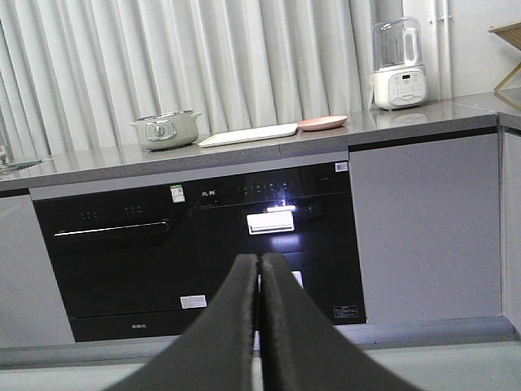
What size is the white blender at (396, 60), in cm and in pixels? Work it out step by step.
Physical size ≈ 35.8 cm
Edge pixels: (392, 20), (402, 107)
Size in the image = √((402 − 392)² + (107 − 20)²) = 88 px
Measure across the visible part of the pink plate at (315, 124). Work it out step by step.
Physical size ≈ 18.1 cm
Edge pixels: (297, 127), (346, 120)
Size in the image = √((346 − 297)² + (127 − 120)²) = 49 px
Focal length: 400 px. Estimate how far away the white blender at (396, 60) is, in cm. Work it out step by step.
Depth = focal length × physical size / size in the image = 400 × 35.8 / 88 = 162.7 cm
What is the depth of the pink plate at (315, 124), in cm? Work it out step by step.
Depth = focal length × physical size / size in the image = 400 × 18.1 / 49 = 147.8 cm
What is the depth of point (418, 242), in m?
1.388
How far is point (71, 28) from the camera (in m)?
1.972
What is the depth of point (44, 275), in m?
1.603
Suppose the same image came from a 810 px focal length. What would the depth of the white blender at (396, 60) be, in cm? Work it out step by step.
Depth = focal length × physical size / size in the image = 810 × 35.8 / 88 = 329.5 cm
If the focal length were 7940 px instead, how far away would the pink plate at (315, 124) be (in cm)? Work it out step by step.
Depth = focal length × physical size / size in the image = 7940 × 18.1 / 49 = 2932.9 cm
